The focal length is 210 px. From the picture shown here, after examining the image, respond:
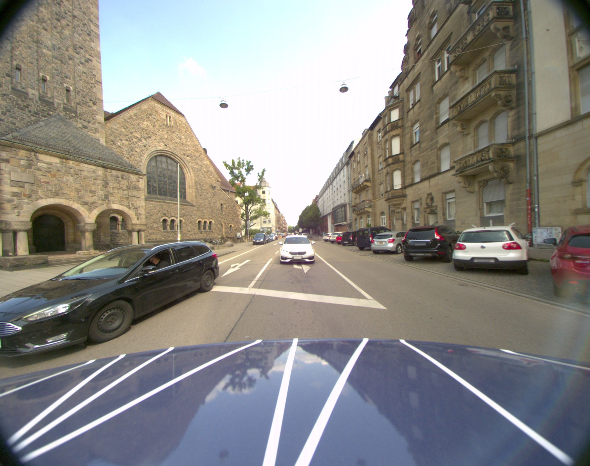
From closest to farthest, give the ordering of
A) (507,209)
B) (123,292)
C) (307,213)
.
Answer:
(123,292) → (507,209) → (307,213)

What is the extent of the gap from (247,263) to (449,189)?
15311 millimetres

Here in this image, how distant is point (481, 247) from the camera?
6401 mm

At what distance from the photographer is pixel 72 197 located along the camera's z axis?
13.1 meters

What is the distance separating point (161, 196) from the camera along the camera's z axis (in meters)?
26.0

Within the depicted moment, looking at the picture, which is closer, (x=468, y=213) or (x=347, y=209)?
(x=468, y=213)

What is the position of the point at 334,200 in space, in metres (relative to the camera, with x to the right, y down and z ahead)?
(10.66, -9.68, 58.03)

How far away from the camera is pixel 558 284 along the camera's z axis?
13.1 ft

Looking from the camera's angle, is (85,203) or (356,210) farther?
(356,210)

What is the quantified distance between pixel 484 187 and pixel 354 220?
2672 cm

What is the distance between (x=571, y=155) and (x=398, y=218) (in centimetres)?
1473

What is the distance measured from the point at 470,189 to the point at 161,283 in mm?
16800

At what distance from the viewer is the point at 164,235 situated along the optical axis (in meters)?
25.6

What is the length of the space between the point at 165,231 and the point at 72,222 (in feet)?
29.3

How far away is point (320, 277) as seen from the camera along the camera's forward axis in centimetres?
792

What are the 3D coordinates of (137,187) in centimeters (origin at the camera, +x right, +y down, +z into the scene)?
(-1265, -380, 1651)

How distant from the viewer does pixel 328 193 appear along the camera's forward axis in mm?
65992

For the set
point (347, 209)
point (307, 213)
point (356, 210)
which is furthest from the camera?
point (307, 213)

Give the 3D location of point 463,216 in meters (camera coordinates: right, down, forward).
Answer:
(11.40, -1.25, 14.09)

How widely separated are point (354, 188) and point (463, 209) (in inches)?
845

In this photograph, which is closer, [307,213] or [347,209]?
[347,209]

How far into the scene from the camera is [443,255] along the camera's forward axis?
860cm

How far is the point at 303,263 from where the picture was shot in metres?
11.4
